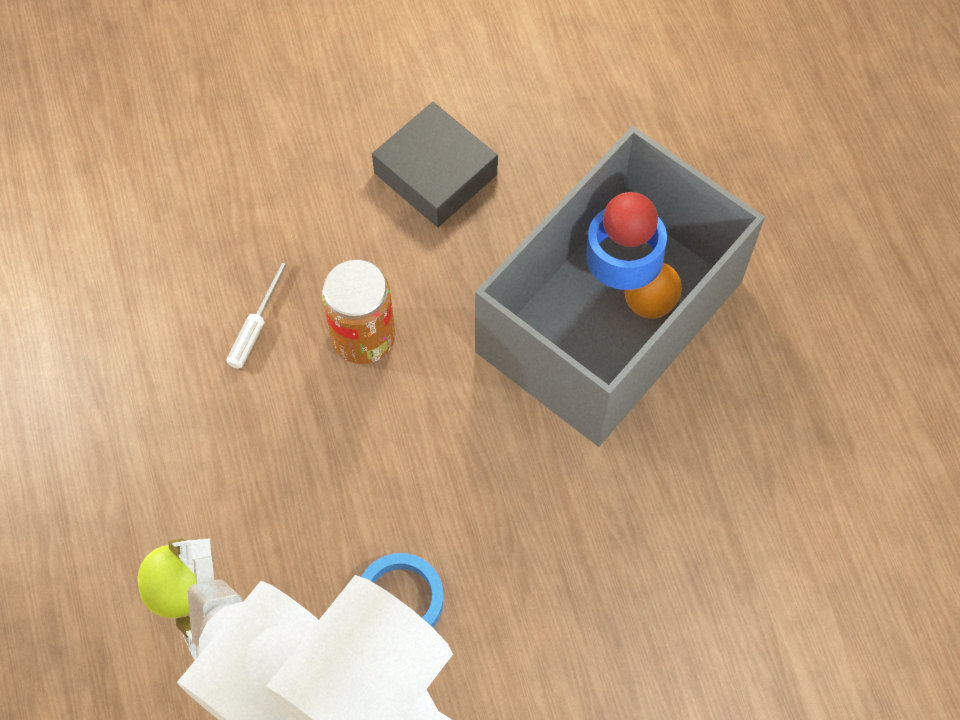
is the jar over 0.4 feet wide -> No.
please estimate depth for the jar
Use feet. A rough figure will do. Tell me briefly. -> The depth is 6 feet.
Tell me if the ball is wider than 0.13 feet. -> Yes.
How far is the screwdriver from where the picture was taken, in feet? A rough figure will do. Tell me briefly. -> 6 feet or so.
